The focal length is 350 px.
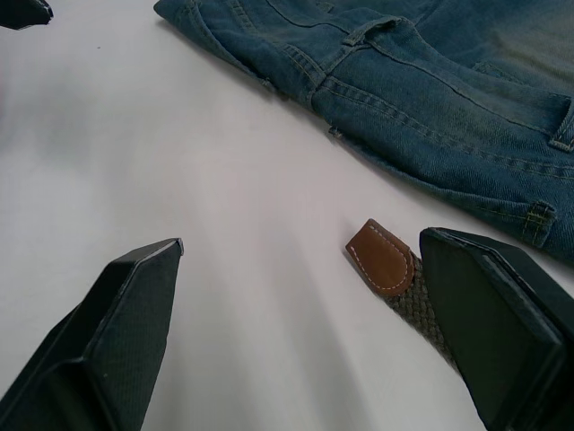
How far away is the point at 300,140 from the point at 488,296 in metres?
0.202

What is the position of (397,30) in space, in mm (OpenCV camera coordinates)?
(94, -143, 277)

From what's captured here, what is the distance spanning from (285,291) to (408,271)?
6.4 centimetres

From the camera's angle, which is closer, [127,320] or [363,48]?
[127,320]

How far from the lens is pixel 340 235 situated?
0.672 feet

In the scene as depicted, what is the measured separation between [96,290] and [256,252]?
0.134 metres

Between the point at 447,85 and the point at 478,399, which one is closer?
the point at 478,399

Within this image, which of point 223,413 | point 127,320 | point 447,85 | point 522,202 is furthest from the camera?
point 447,85

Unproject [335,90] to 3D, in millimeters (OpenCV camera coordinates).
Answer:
(39, -86, 252)

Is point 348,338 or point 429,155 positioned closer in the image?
point 348,338

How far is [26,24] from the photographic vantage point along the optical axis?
0.195 meters

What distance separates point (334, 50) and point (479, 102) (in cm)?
11.3

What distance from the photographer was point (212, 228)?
0.210m

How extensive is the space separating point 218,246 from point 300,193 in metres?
0.063

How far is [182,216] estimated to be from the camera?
0.708ft

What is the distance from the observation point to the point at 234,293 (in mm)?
185

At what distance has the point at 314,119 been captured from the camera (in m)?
0.266

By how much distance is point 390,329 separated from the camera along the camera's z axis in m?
0.171

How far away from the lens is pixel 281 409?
152 mm

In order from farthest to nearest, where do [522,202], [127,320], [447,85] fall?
[447,85] → [522,202] → [127,320]

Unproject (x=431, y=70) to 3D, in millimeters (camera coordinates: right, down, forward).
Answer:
(112, -103, 256)

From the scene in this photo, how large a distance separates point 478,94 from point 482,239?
0.210m

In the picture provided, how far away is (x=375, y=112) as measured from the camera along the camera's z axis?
236 mm
